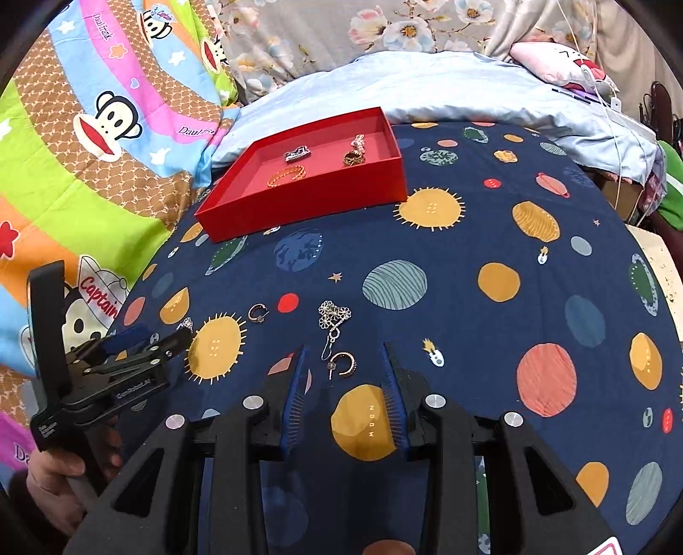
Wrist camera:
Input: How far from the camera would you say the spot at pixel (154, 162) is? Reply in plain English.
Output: Around 44.9cm.
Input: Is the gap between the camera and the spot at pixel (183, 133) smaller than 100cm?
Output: Yes.
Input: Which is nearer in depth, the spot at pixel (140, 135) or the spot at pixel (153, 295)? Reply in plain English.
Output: It's the spot at pixel (153, 295).
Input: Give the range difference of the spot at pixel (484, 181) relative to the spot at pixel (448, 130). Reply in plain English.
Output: Approximately -10.4cm.
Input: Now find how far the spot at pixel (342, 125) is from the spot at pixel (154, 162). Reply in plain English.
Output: It's about 44.1cm.
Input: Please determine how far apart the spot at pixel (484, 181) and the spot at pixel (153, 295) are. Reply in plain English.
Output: I'd say 43.2cm.
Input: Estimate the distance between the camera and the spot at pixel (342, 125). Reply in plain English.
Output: 39.3cm from the camera.
